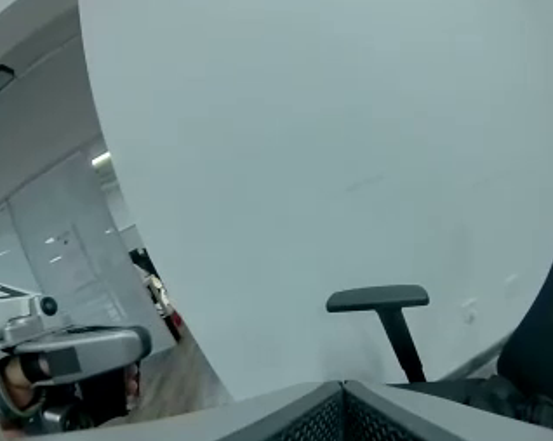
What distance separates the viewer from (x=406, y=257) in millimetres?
865

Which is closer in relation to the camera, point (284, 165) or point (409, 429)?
point (409, 429)

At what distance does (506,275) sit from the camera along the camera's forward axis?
903 millimetres

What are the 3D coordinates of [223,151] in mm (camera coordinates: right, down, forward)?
(-162, -206, 807)

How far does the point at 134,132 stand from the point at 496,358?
1.825 meters

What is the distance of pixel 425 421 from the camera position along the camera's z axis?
57 mm

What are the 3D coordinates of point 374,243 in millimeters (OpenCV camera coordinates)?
(334, 77, 854)

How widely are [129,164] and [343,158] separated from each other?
66.2cm

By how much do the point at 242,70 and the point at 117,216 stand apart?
256.0 centimetres

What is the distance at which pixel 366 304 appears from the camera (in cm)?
57.0

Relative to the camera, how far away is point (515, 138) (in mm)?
858

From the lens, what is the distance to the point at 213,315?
2.763ft

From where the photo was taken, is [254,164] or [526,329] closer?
[526,329]

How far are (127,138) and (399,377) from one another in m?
1.331

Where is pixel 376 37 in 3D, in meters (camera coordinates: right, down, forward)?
(0.315, -0.659, 0.800)

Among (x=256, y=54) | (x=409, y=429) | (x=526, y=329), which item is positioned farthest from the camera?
(x=256, y=54)

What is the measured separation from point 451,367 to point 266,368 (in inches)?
33.67

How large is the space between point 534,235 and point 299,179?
1.187 meters

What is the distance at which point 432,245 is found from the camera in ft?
2.846

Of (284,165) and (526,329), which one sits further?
(284,165)

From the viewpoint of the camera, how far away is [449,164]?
0.849 metres

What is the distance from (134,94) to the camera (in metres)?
0.778

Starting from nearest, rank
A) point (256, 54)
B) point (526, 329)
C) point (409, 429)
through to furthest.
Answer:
1. point (409, 429)
2. point (526, 329)
3. point (256, 54)
